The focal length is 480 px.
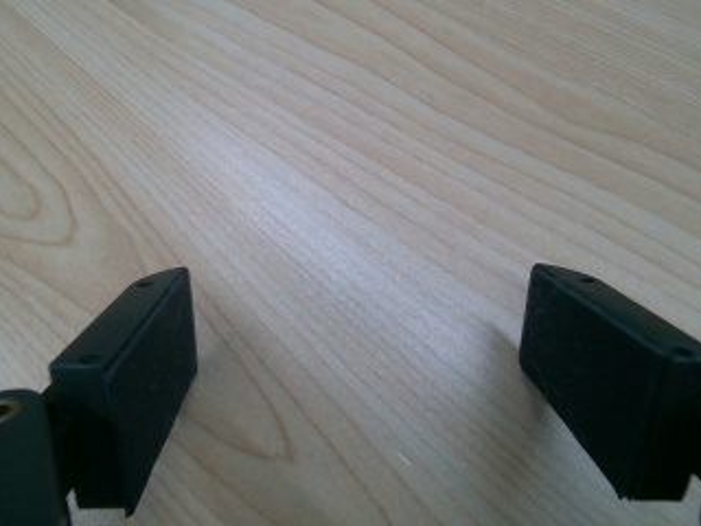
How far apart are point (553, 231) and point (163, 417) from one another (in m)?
0.104

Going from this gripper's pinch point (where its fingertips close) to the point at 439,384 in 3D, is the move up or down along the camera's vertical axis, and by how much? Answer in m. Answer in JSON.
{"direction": "down", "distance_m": 0.020}

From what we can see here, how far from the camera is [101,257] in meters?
0.115

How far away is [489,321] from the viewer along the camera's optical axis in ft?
0.373

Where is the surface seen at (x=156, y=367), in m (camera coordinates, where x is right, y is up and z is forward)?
(-0.030, -0.016, 0.071)

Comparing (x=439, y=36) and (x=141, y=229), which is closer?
(x=141, y=229)

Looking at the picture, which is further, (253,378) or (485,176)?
(485,176)

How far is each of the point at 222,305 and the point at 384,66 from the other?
0.095 m

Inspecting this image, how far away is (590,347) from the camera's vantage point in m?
0.076

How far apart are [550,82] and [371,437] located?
0.124 meters

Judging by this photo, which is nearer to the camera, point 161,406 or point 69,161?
point 161,406

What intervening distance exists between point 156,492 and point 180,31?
14.3cm

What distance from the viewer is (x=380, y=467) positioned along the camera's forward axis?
0.096m

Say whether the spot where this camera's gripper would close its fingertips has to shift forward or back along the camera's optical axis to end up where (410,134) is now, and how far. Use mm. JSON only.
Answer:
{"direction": "forward", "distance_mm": 28}

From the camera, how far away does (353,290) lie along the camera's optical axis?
115mm

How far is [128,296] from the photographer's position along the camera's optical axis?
0.076 metres

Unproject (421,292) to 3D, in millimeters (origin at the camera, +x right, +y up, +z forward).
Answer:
(17, -7, 116)

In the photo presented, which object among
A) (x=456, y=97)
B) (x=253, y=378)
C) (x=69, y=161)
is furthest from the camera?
(x=456, y=97)

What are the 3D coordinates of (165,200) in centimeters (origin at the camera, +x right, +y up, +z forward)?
(-5.0, 1.7, 12.4)

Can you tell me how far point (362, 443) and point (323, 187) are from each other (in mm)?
66

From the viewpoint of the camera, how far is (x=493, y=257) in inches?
4.82

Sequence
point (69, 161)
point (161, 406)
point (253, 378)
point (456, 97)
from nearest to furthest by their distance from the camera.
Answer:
point (161, 406), point (253, 378), point (69, 161), point (456, 97)

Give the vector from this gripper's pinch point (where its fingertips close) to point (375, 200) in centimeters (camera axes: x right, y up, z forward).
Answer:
(0.5, 2.3, 1.6)

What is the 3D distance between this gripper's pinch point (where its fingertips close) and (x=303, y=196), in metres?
0.032

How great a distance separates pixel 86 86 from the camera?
14.3 cm

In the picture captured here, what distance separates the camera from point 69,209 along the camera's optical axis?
0.121 m

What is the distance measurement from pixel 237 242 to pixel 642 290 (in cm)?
10.1
